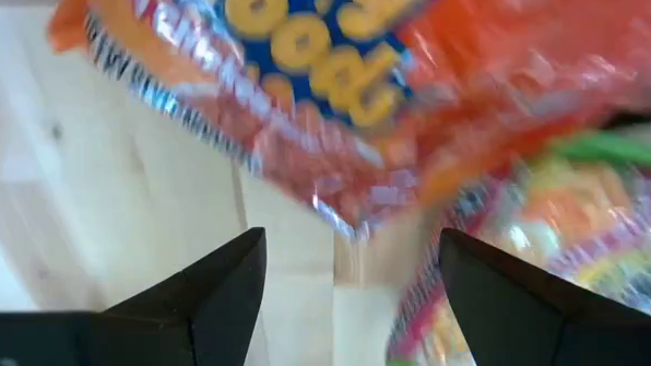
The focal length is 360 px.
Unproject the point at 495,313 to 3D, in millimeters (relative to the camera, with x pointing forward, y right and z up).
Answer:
(77, 37, -28)

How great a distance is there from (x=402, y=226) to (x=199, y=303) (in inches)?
5.42

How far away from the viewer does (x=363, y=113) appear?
98 millimetres

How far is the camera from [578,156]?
13.3cm

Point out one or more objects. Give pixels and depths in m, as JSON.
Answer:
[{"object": "green-yellow packet", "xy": [546, 225], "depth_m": 0.142}, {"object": "red packet", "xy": [350, 83], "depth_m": 0.094}]

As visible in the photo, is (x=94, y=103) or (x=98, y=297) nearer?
(x=94, y=103)

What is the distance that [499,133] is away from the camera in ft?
0.333

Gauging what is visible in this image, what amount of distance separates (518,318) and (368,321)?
16.8 centimetres

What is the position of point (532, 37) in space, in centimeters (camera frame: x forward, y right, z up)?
(9.0, 5.3, 3.7)

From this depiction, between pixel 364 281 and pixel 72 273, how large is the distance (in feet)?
0.547

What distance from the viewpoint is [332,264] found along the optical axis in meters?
0.198

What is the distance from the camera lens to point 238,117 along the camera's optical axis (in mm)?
102

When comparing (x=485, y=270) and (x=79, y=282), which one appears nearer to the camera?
(x=485, y=270)

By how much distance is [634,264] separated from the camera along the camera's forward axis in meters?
0.158

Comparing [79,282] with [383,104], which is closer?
[383,104]

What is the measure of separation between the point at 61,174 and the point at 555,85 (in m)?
0.199

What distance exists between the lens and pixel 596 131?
136mm

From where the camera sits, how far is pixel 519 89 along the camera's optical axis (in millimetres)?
93
